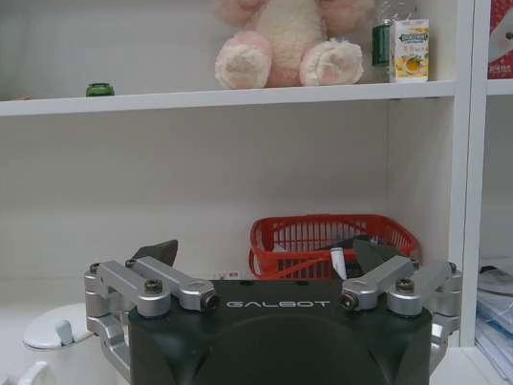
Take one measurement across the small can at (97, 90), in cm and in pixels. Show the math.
True size ~ 3.6 cm
Endpoints: (87, 90), (113, 90)
Size in the image = 113 - 87 = 26 px
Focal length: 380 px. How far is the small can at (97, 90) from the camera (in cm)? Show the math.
Depth = focal length * true size / size in the image = 380 * 3.6 / 26 = 52.6 cm
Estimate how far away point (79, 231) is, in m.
0.741
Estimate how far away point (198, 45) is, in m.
0.679
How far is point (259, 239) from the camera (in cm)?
65.4
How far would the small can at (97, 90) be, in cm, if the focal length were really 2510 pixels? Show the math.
Depth = focal length * true size / size in the image = 2510 * 3.6 / 26 = 347.5 cm
